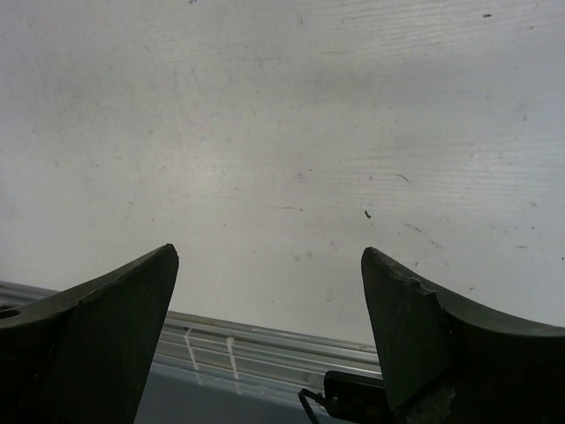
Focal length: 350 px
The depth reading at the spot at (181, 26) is 29.7cm.
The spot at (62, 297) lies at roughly 9.1cm from the camera.
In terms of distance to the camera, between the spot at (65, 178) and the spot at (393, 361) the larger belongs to the spot at (65, 178).
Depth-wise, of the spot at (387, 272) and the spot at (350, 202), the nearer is the spot at (387, 272).
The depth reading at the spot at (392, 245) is 31.3cm.
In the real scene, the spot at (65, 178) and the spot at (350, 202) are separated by 35.4cm, point to point.
